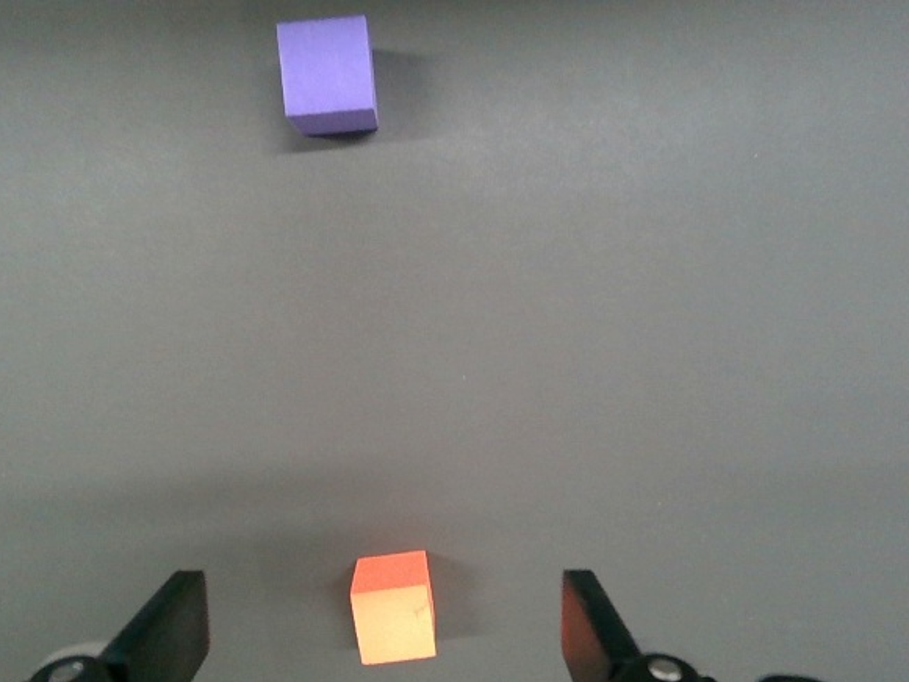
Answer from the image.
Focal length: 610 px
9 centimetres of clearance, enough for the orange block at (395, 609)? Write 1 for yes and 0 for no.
1
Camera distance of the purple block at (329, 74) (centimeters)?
Around 41.2 centimetres
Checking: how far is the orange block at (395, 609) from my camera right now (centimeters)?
Around 47.6 centimetres
